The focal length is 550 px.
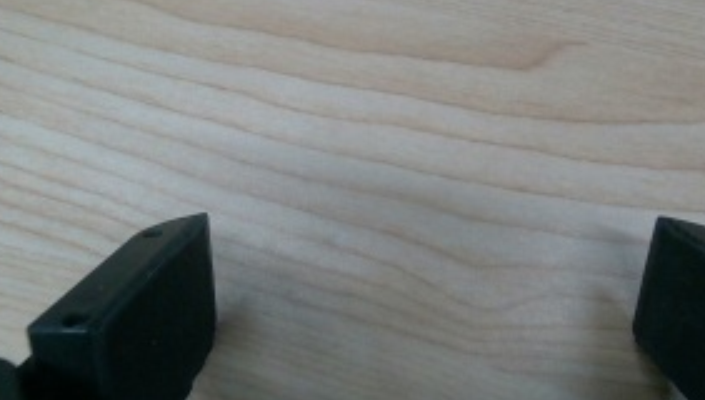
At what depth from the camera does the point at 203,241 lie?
8.9 cm

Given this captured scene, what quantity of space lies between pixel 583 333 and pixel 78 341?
86mm

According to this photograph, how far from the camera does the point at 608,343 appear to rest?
0.332 feet

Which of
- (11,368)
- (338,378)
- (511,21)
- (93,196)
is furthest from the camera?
(511,21)

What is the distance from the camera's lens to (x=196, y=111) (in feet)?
0.431

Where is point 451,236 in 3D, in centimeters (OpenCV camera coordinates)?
(2.1, 0.8, 11.3)

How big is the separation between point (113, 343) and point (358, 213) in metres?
0.063

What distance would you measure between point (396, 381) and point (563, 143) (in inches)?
2.62

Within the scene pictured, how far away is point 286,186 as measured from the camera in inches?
4.76

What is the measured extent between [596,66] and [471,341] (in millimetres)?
79

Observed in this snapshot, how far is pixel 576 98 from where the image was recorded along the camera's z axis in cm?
13.0

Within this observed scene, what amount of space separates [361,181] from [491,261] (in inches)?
1.30

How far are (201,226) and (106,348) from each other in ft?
0.101

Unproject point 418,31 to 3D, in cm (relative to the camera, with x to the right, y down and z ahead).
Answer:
(1.7, -4.4, 14.2)

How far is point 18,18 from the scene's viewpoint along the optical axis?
0.148 metres

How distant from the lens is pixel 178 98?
5.25 inches

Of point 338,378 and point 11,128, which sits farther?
point 11,128

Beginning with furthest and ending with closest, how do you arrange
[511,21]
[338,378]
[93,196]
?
[511,21] → [93,196] → [338,378]

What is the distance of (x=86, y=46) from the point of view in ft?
0.467

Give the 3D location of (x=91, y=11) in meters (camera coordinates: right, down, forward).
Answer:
(-0.069, -0.050, 0.148)

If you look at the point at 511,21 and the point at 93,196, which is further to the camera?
the point at 511,21

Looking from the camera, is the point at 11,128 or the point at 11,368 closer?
the point at 11,368

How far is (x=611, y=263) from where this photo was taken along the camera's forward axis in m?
0.109
